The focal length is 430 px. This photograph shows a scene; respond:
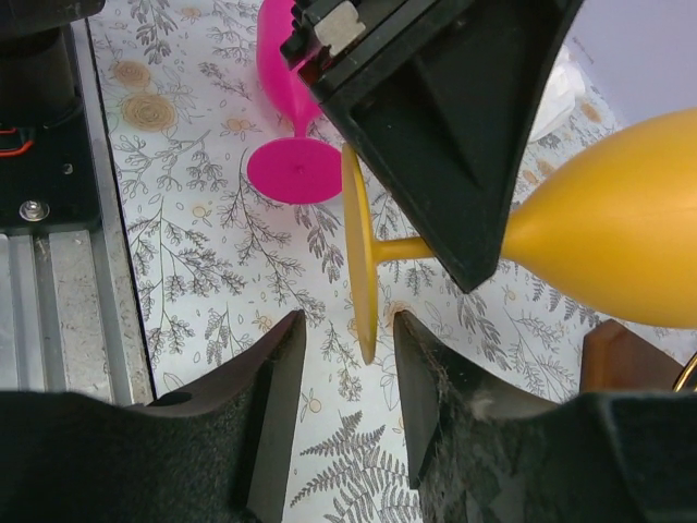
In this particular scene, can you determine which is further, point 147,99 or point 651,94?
point 651,94

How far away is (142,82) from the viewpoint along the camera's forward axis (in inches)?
13.39

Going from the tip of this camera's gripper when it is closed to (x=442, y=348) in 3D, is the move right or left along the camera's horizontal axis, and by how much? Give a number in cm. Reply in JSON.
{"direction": "right", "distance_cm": 2.3}

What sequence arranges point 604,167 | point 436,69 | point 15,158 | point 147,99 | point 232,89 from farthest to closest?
1. point 232,89
2. point 147,99
3. point 15,158
4. point 604,167
5. point 436,69

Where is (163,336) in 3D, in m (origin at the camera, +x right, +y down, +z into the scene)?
(-0.115, 0.043, 0.260)

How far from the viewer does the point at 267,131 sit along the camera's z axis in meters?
0.368

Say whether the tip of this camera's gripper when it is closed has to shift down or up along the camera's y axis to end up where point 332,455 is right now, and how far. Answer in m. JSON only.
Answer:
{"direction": "down", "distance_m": 0.100}

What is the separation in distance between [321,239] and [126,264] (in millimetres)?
139

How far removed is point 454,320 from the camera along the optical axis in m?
0.353

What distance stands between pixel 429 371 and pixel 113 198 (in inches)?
10.78

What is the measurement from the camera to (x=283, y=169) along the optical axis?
12.11 inches

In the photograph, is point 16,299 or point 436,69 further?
point 16,299

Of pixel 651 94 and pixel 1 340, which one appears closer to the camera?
pixel 1 340

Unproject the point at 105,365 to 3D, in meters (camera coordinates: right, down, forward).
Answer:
(-0.141, 0.056, 0.241)

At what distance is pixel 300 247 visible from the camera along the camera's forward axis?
326 millimetres

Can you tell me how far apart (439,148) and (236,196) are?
23.3cm

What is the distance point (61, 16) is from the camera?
215mm

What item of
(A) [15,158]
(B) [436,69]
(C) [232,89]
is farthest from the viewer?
(C) [232,89]

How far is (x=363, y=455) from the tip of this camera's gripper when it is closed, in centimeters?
16.2

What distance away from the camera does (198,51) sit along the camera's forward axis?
37.9cm

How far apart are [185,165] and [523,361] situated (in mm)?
316

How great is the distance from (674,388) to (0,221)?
20.07 inches

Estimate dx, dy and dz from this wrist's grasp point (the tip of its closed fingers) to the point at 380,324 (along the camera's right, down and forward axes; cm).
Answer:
(2.2, 2.5, 17.5)

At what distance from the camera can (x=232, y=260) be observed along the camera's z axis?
300mm

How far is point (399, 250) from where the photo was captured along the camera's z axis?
14.0 cm

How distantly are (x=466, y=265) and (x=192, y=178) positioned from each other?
0.246 m

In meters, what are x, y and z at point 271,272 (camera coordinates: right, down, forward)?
(-0.058, 0.005, 0.308)
